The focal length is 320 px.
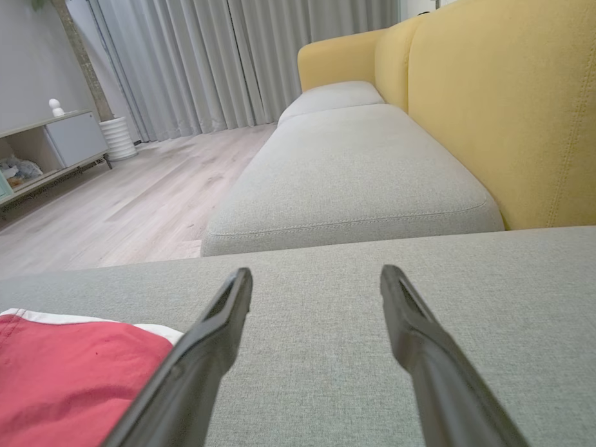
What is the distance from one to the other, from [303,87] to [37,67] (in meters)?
2.176

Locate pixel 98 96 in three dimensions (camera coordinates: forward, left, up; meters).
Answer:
(3.074, 1.844, 1.166)

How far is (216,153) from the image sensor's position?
2752mm

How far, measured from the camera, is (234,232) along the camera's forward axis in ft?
1.921

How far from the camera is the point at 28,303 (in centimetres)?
40.8

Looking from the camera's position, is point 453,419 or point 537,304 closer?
point 453,419

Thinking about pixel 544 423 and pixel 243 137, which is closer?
pixel 544 423

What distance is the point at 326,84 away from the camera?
277.4 cm

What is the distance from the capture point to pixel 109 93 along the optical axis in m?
3.505

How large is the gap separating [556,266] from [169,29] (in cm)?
403.2

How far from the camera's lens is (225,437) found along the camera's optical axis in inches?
7.66

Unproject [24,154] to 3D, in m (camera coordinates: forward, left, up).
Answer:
(2.421, 2.022, 0.512)

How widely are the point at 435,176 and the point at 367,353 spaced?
1.542 feet

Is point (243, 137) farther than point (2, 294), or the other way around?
point (243, 137)

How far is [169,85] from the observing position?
366.1cm

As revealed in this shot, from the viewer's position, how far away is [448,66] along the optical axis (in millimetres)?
852

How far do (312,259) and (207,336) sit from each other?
0.309m

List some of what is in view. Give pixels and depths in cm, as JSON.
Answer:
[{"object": "garment", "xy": [34, 379], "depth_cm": 20.7}]
